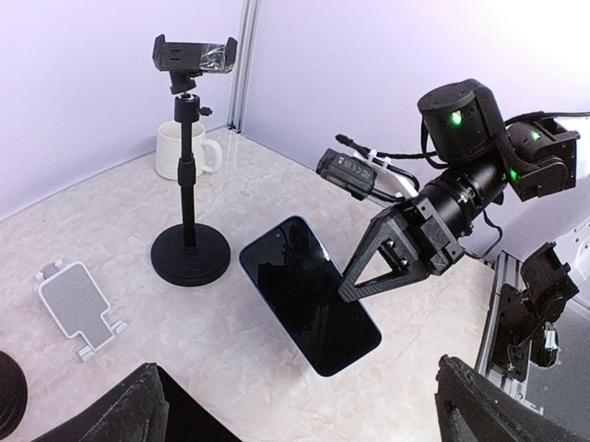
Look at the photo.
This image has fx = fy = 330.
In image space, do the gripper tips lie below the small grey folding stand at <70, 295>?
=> Yes.
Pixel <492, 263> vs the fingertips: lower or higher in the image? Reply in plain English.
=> Pixel <492, 263> is higher in the image.
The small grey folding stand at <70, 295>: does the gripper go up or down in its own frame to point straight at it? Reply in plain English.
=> Go down.
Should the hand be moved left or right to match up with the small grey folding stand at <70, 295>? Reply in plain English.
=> Hmm, left.
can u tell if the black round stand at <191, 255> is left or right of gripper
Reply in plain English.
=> Looks like left.
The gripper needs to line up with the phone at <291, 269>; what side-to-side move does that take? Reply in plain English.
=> 0.004 meters left or so.
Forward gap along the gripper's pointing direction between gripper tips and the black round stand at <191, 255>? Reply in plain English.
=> I'd say 0.295 meters.
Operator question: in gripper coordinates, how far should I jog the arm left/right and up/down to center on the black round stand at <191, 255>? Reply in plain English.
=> It's 0.139 meters left and 0.138 meters down in the gripper's frame.
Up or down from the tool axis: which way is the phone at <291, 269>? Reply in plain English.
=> To aim directly at the phone at <291, 269>, the end effector must shift, in its own frame, down.
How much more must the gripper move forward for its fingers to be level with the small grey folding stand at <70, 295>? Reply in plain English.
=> I'd say 0.166 meters.
